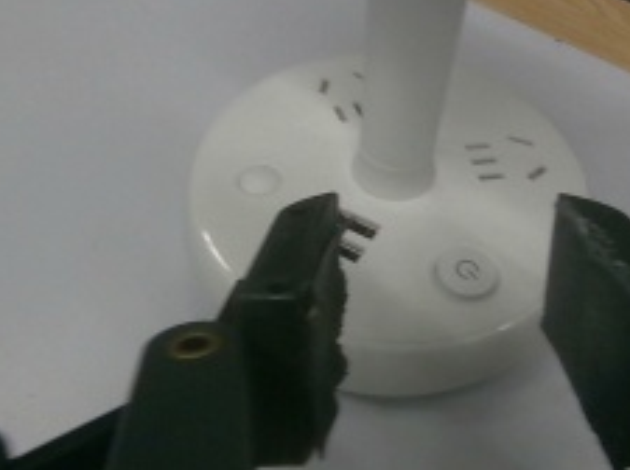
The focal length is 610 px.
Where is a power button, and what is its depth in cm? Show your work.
Position in the image: (466, 272)
Opposite edges: (435, 272), (497, 272)
Span in the image = 497 - 435 = 62 px
Physical span ≈ 1.6 cm
Depth = focal length · physical span / span in the image = 610 · 1.6 / 62 = 15.7 cm
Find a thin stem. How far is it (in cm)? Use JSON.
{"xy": [424, 15], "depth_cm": 12.8}
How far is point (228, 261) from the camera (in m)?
0.152
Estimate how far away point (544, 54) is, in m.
0.274
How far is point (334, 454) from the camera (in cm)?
15.2
